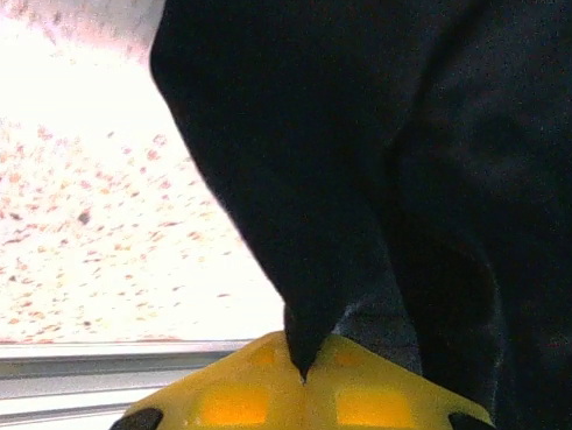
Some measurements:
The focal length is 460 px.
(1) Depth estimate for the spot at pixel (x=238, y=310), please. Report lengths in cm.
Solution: It's roughly 21.0 centimeters from the lens.
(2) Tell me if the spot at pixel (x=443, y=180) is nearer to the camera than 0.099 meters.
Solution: no
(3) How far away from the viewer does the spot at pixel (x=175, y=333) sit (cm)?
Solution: Estimated at 20.4 centimeters.
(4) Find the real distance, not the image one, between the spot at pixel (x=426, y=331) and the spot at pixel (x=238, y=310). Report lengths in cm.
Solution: About 8.4 centimeters, straight-line.
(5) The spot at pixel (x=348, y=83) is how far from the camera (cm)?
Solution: Approximately 14.0 centimeters.
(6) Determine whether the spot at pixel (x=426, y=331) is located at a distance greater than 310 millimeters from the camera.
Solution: no
